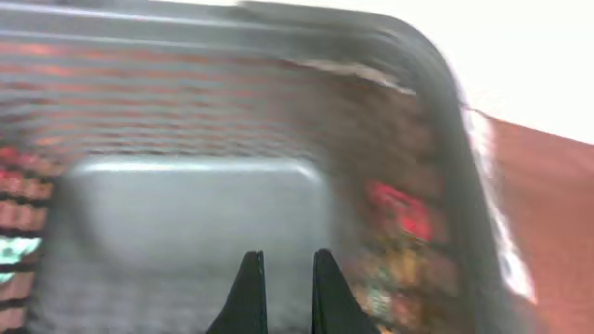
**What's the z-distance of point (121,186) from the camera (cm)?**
33.7 cm

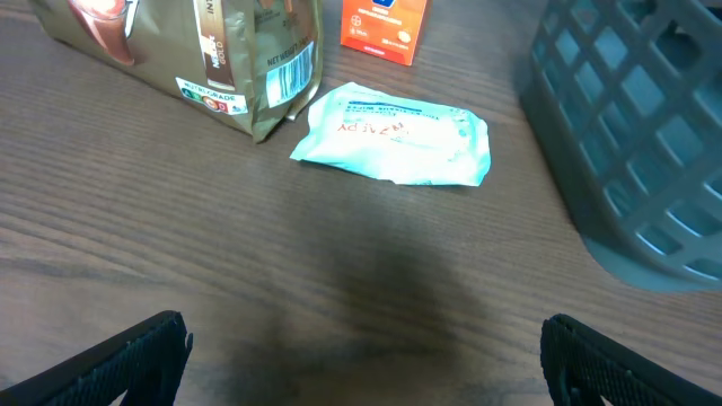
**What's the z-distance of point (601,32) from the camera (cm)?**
19.9 cm

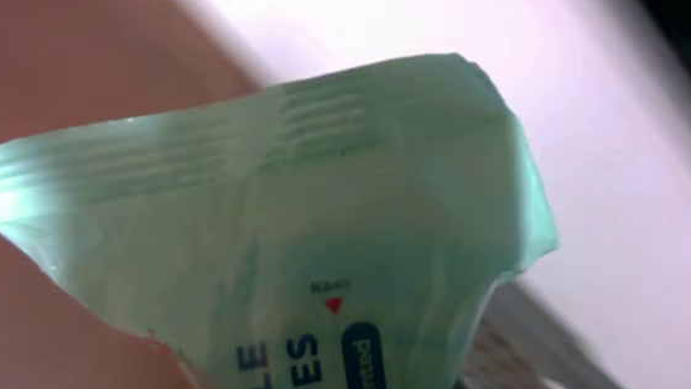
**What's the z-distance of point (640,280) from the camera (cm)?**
51.5 cm

